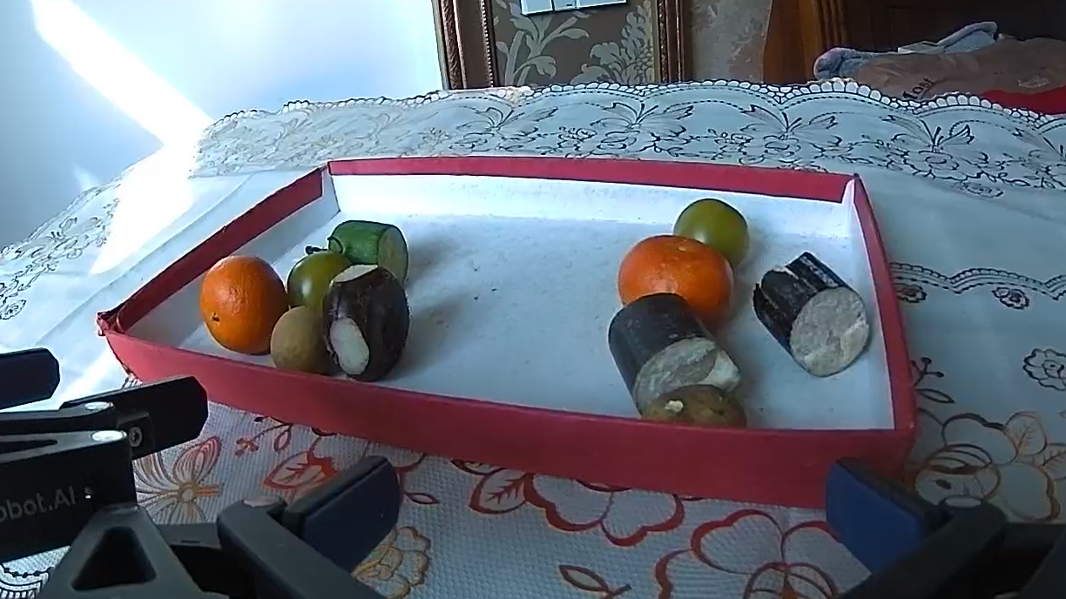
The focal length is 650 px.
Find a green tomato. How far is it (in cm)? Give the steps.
Position in the image: (711, 228)
Opposite edges: (684, 209), (747, 244)
Size in the image = sqrt((747 - 684)**2 + (244 - 209)**2) = 72 px
True size ~ 3.1 cm
Depth = focal length * true size / size in the image = 650 * 3.1 / 72 = 28.0 cm
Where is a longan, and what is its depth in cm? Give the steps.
Position in the image: (694, 407)
Opposite edges: (645, 406), (739, 406)
Size in the image = 739 - 645 = 94 px
True size ~ 2.7 cm
Depth = focal length * true size / size in the image = 650 * 2.7 / 94 = 18.7 cm
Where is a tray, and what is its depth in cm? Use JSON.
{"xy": [544, 441], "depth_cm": 18.1}
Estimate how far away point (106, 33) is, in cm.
62.6
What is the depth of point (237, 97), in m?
0.777
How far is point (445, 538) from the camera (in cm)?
17.6
